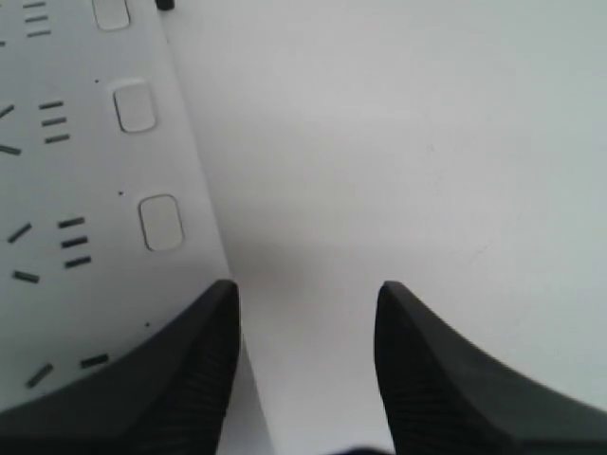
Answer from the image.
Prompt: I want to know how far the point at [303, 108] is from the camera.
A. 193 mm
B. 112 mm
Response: A

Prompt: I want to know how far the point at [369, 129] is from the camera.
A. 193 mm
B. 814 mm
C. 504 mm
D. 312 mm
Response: A

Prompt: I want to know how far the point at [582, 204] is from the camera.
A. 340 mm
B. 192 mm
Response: B

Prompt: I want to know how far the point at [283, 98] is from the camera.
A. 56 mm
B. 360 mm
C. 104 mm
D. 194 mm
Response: D

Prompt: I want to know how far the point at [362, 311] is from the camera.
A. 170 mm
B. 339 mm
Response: A

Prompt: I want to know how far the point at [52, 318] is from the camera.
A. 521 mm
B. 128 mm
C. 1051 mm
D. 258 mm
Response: B

